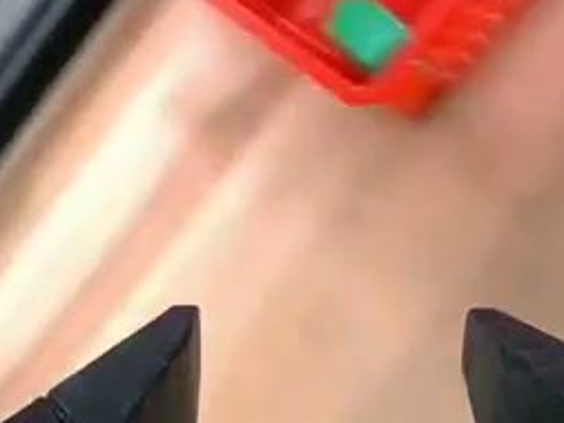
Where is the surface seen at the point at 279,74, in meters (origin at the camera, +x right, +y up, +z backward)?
(-0.001, 0.048, -0.258)

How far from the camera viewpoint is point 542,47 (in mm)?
220

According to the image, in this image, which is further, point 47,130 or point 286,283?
point 47,130

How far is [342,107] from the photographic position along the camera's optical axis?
244mm

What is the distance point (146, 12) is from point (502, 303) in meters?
0.181

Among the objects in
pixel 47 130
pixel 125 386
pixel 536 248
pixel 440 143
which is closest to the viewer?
pixel 125 386

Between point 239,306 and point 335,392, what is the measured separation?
44 mm

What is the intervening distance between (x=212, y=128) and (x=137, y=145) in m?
0.033

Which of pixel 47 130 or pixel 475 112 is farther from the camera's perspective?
pixel 47 130

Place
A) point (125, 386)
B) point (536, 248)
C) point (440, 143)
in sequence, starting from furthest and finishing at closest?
1. point (440, 143)
2. point (536, 248)
3. point (125, 386)

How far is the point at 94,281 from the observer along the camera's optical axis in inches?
10.55

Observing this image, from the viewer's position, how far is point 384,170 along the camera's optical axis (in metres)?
0.231

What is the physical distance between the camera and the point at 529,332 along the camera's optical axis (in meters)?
0.096

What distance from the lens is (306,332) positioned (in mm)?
228

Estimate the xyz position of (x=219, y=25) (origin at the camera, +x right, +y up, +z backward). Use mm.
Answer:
(-24, 70, -274)

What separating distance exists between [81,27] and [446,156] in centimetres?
15.9

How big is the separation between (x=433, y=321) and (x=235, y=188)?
8.4cm

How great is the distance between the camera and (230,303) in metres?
0.242

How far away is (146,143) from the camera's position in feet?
0.902

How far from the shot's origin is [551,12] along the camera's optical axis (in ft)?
0.729

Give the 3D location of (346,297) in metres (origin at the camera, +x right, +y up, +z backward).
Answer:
(0.020, -0.027, -0.225)

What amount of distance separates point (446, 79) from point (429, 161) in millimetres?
27

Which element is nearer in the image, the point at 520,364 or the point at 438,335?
the point at 520,364
